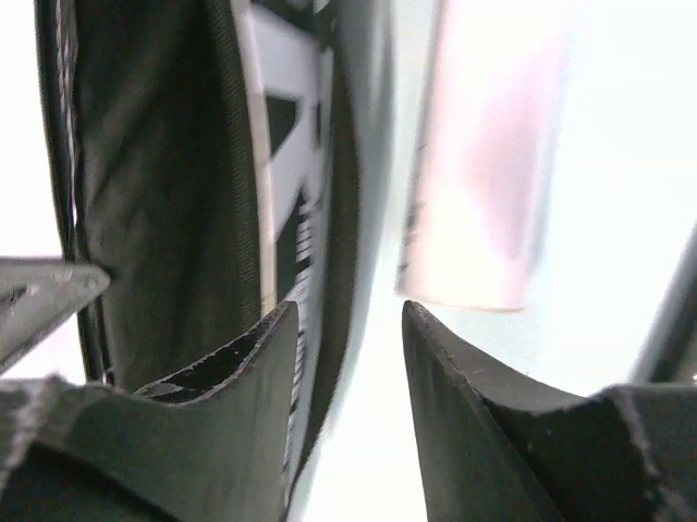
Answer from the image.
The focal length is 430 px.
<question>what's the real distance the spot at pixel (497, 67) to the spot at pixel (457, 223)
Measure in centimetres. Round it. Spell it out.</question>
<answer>seven centimetres</answer>
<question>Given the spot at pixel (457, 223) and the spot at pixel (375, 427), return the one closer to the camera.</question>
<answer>the spot at pixel (457, 223)</answer>
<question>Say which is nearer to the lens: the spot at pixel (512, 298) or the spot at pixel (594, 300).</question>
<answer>the spot at pixel (512, 298)</answer>
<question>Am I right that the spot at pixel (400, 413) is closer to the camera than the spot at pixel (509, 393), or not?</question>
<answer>no</answer>
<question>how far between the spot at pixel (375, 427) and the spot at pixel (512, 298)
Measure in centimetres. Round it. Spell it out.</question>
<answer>sixteen centimetres</answer>
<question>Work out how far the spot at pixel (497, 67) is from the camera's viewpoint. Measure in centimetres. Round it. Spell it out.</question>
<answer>seventeen centimetres</answer>
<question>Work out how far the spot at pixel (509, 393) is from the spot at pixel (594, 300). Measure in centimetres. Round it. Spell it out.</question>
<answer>eighteen centimetres</answer>
